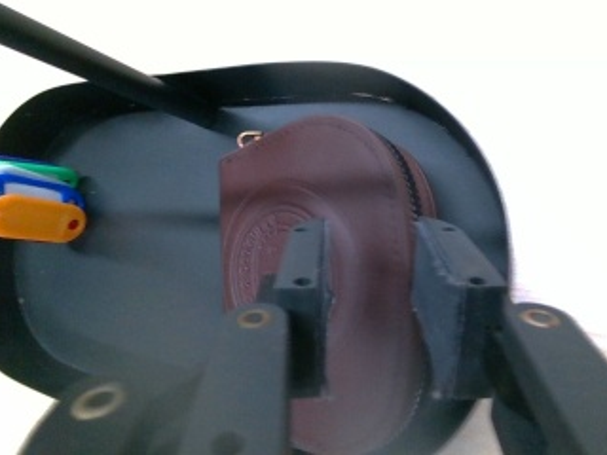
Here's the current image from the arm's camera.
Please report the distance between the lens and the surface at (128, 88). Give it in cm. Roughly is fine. 17
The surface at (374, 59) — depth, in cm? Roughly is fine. 17
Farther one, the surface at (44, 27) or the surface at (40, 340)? surface at (40, 340)
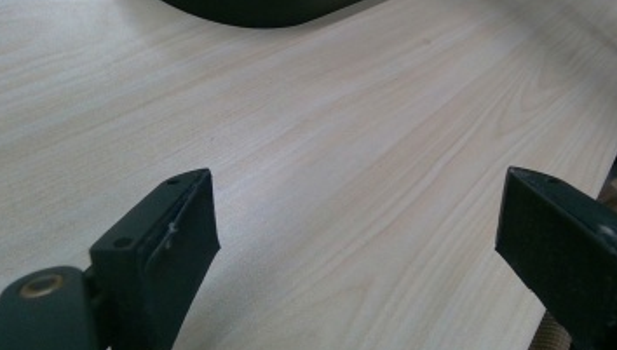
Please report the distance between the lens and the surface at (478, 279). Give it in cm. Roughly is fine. 18
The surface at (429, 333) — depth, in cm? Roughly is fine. 16
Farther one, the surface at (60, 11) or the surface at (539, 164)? surface at (539, 164)
